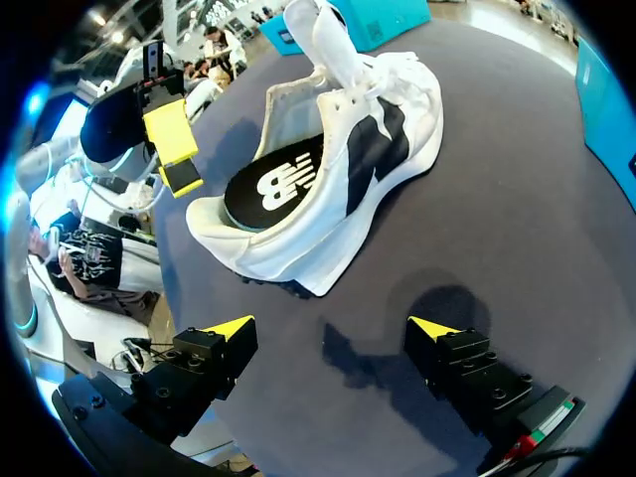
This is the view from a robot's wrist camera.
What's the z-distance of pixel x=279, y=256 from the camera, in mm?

about 130 mm

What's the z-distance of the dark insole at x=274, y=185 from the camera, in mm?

about 133 mm

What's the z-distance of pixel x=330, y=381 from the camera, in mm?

about 162 mm

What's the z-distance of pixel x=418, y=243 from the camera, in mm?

about 165 mm

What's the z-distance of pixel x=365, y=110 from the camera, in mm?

about 107 mm

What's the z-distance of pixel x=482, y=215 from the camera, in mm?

about 146 mm

